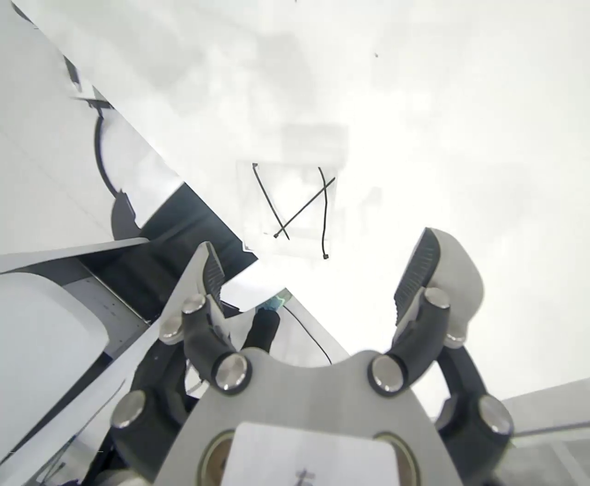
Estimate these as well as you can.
[request] What's the range from the camera to the spot at pixel (549,41) in millimeters? Roughly is fine.
[reply] 156
[request] What's the range from the camera to the spot at pixel (511,247) in millimeters? Roughly is fine.
[reply] 213
[request] What's the range from the camera to the spot at pixel (318,332) in millimeters? Roughly is fine.
[reply] 1185
[request] What's the range from the camera to the spot at pixel (83,164) in millimeters? Roughly is fine.
[reply] 1047
[request] What's the range from the camera to the spot at pixel (356,216) in millimeters? Roughly is fine.
[reply] 228
[request] What's the range from the camera to the spot at pixel (405,294) in millimeters? Roughly is fine.
[reply] 89
[request] How far back from the lens is the spot at pixel (102,168) in millimeters? Roughly is fine.
[reply] 1029
